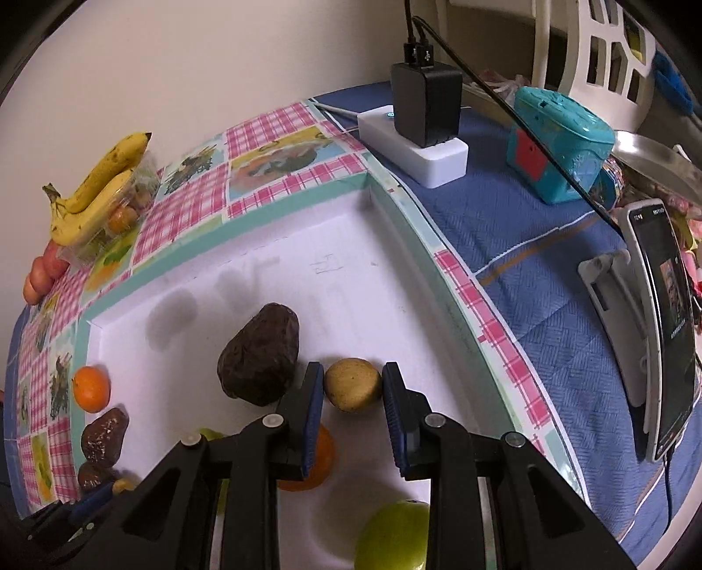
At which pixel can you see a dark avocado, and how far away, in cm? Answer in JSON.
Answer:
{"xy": [260, 355], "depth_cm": 11.4}

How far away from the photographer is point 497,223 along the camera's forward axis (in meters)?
0.16

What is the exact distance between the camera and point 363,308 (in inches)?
5.86

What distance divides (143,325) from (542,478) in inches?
10.00

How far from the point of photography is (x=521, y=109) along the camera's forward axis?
0.465 feet

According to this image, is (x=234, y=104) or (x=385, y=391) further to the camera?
(x=234, y=104)

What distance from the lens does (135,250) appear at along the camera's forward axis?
0.22 metres

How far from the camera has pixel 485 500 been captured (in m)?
0.09

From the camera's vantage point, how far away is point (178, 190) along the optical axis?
0.899 ft

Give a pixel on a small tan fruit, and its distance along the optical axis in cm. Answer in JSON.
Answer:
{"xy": [352, 385], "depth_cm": 10.8}

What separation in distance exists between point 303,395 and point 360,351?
0.05 m

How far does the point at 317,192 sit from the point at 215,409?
0.491 ft

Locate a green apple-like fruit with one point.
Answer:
(395,535)

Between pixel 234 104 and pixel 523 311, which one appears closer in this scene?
pixel 523 311

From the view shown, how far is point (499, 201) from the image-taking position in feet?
0.57

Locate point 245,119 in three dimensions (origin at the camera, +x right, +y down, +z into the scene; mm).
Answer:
(-167, -290, 335)

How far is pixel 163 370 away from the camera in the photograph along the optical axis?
5.92 inches

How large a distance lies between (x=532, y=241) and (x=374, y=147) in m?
0.17

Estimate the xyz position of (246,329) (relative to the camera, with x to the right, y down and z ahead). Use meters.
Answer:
(-0.051, 0.014, 0.126)

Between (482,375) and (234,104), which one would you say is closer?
(482,375)
